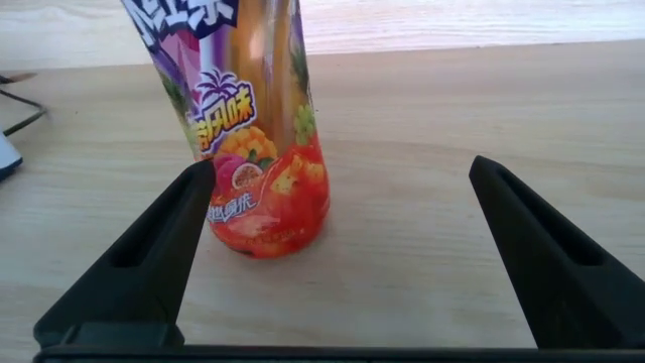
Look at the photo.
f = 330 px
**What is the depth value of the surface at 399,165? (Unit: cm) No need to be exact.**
It's 20 centimetres away.

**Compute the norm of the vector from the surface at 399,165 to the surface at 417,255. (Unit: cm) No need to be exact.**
Around 7 centimetres, point to point.

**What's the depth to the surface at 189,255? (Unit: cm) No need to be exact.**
It's 9 centimetres away.

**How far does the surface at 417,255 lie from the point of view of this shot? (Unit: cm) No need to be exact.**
Somewhere near 15 centimetres.

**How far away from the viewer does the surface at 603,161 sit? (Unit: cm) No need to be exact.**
About 19 centimetres.

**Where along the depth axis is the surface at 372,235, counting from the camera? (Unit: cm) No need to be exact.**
Approximately 16 centimetres.

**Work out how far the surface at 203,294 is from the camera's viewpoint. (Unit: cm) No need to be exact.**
Close to 15 centimetres.

